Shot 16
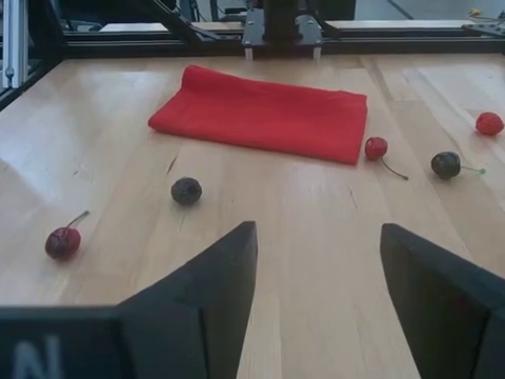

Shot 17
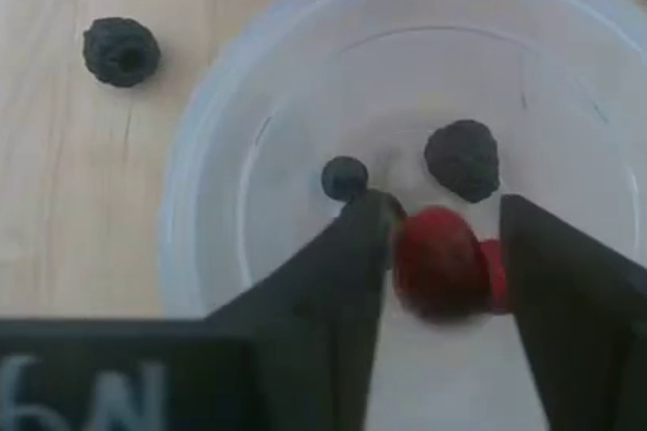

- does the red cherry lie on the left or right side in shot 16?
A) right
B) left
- A
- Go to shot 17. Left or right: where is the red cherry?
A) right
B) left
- A
